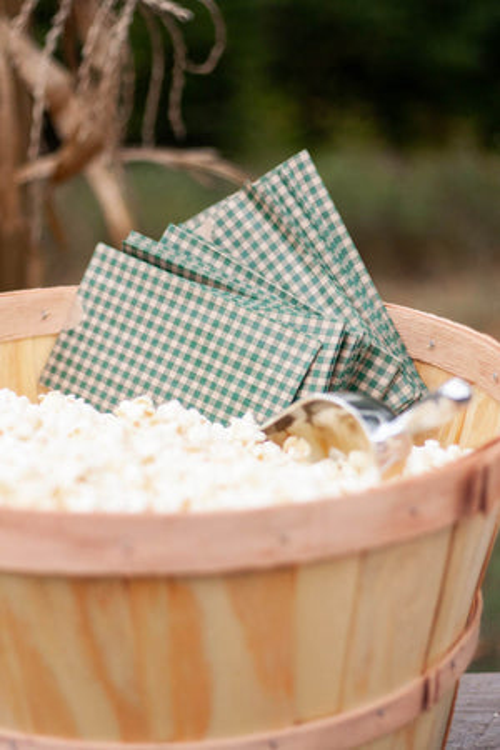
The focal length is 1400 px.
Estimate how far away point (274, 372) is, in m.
1.270
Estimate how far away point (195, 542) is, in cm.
93.3
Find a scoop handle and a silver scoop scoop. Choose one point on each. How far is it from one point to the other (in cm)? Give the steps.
Scoop handle: at (430, 410), depth: about 102.7 cm
Silver scoop scoop: at (365, 424), depth: about 108.6 cm
Offset in the image plane: about 4.5 cm
Depth offset = 108.6 - 102.7 = 5.9 cm
Distance = sqrt(offset in the image plane^2 + depth offset^2) = sqrt(4.5^2 + 5.9^2) = 7.4 cm
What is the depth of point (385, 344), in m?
1.285
